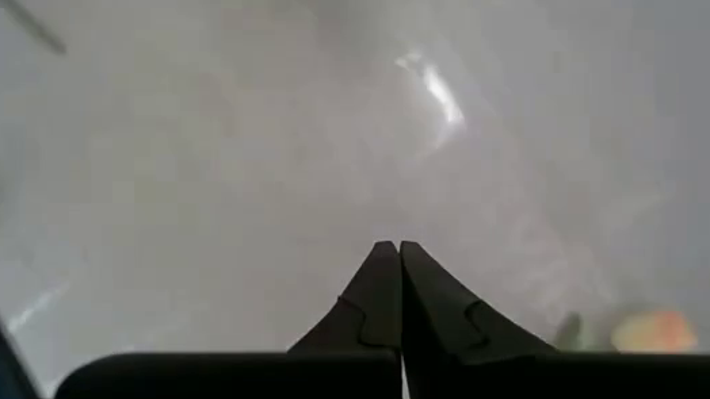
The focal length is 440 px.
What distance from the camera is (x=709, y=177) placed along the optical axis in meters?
0.305

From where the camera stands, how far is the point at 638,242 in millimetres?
307

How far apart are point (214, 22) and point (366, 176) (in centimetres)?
15.6

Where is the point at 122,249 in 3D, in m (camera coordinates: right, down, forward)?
(-0.167, 0.036, 0.314)

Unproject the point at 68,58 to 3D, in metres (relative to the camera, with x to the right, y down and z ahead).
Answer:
(-0.209, -0.103, 0.313)

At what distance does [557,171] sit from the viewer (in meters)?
0.308

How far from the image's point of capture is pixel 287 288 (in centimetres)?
31.2

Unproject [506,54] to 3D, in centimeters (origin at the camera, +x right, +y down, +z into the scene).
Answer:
(10.7, -10.3, 30.6)

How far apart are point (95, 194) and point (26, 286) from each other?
8.4 centimetres

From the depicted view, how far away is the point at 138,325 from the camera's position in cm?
31.4

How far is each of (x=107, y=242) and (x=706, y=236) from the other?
1.403ft

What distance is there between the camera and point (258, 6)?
31.0 centimetres

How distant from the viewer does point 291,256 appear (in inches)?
12.27

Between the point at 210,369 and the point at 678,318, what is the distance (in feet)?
1.216

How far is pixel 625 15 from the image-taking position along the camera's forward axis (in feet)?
0.994

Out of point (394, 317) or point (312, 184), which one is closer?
point (394, 317)

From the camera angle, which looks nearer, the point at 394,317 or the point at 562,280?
the point at 394,317

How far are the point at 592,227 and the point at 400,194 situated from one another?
139 millimetres

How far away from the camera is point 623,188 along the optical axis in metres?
0.307

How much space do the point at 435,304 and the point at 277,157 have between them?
0.829ft
